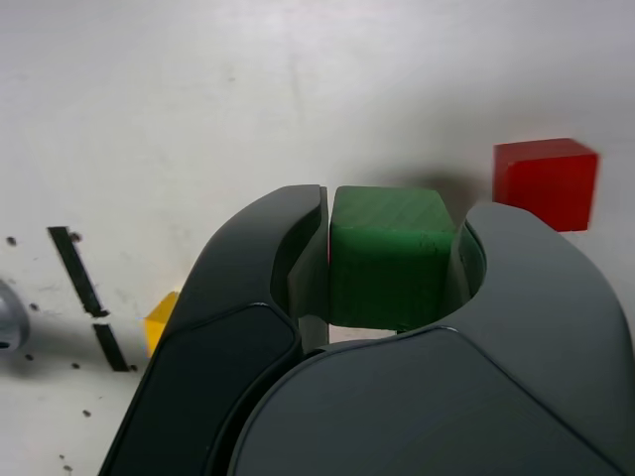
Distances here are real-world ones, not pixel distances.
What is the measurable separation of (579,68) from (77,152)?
1.022ft

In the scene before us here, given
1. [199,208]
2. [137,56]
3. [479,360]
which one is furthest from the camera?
[199,208]

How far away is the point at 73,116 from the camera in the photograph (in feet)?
0.853

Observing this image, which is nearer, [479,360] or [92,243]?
[479,360]

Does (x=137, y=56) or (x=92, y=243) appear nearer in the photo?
(x=137, y=56)

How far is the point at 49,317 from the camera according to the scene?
35.2 cm

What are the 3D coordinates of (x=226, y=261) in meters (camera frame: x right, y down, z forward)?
(-0.020, 0.005, 0.090)

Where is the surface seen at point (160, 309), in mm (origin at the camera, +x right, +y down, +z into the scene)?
(-115, 53, 287)

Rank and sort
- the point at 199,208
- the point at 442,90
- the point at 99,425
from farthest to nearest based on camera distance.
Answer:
the point at 99,425 > the point at 199,208 > the point at 442,90

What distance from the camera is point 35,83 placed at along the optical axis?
25.5 centimetres

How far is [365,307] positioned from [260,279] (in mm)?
47

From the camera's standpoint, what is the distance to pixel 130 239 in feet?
0.970

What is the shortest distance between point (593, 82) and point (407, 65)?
0.307ft

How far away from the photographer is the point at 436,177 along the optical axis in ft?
0.758

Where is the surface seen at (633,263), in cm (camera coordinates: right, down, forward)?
(19.2, 1.5, 23.0)

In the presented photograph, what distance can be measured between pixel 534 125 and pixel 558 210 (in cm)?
4.9

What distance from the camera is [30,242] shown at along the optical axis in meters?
0.317

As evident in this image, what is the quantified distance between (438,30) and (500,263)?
6.46 inches

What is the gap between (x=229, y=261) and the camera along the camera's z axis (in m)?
0.090

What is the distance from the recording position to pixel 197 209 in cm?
27.3

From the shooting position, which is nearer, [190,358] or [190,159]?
[190,358]

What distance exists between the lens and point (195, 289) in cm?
8.4

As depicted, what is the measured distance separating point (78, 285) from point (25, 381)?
16.7 centimetres
